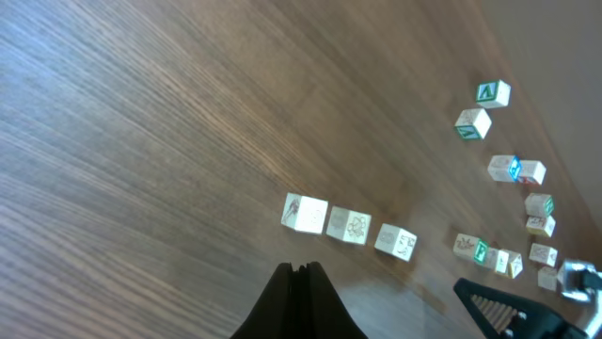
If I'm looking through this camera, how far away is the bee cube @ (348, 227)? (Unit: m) 0.293 metres
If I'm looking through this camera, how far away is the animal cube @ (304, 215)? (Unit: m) 0.267 metres
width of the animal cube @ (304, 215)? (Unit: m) 0.038 metres
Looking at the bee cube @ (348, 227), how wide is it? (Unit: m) 0.038 metres
